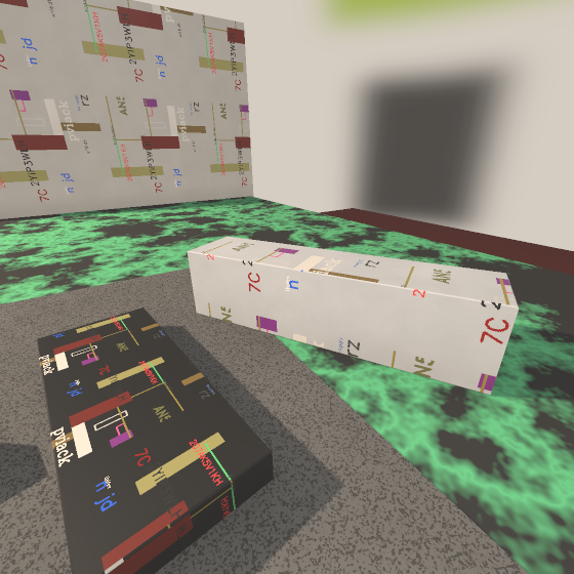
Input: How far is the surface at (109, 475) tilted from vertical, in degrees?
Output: 90
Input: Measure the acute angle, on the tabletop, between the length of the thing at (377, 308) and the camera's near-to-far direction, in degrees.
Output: 62
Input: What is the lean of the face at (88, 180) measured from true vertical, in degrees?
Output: 0
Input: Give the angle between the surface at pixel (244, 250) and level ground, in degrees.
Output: 0
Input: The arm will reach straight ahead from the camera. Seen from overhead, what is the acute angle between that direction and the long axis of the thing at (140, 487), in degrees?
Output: 40
